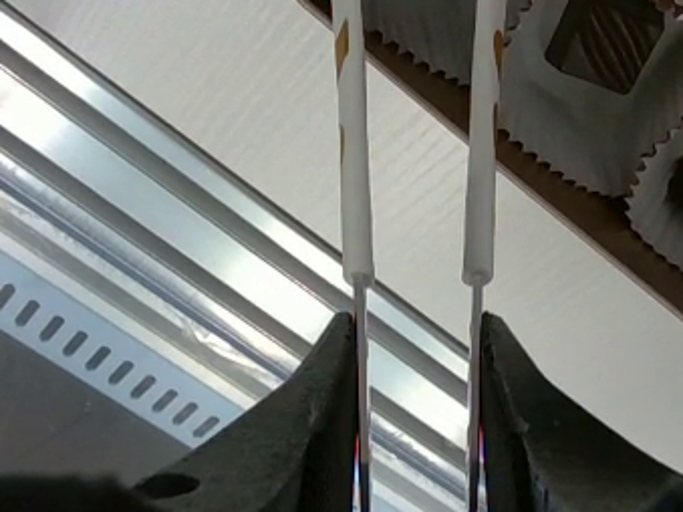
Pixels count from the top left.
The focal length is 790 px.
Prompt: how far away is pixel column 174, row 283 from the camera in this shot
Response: Approx. 317 mm

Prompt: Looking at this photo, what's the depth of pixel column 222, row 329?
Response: Approx. 326 mm

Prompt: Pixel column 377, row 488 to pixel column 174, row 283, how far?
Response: Approx. 135 mm

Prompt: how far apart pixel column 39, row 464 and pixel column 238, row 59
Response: Approx. 242 mm

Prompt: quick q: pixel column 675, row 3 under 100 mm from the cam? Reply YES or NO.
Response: NO

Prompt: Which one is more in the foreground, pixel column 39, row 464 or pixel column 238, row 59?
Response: Pixel column 238, row 59

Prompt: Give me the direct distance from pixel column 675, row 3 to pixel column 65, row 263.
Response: Approx. 241 mm

